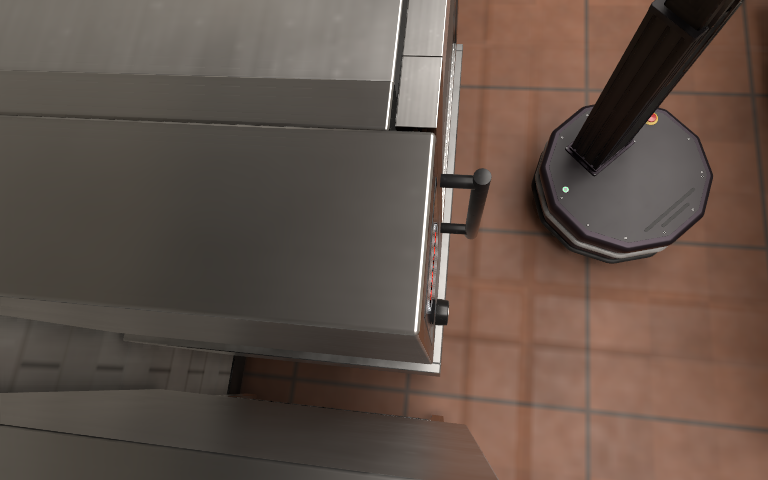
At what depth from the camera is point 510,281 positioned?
1799 mm

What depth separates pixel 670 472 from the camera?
1.583m

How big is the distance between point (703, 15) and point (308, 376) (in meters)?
1.511

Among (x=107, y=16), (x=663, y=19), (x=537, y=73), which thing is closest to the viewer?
(x=107, y=16)

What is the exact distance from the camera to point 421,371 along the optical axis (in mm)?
1026

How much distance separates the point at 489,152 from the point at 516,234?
34.2 cm

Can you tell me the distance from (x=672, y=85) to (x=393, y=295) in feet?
3.970

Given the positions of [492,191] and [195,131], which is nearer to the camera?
[195,131]

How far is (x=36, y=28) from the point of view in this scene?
49.6 centimetres

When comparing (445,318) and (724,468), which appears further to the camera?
(724,468)

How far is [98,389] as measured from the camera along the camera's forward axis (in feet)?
3.483

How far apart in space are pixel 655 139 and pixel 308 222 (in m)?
1.554

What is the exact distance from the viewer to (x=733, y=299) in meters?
1.702

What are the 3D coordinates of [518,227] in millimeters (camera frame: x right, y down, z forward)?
(495, -46, 1849)

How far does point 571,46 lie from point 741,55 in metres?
0.632

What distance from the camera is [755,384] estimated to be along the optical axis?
162.5cm

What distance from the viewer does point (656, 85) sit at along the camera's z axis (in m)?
1.138

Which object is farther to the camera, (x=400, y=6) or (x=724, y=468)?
(x=724, y=468)

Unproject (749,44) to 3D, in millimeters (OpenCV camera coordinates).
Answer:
(1415, -757, 1946)

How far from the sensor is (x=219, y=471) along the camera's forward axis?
488 millimetres

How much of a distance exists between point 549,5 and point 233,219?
82.39 inches

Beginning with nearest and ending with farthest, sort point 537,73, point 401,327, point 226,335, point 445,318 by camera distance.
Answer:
point 401,327, point 226,335, point 445,318, point 537,73

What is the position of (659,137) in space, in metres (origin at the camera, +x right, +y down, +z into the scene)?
(0.884, -0.329, 1.614)
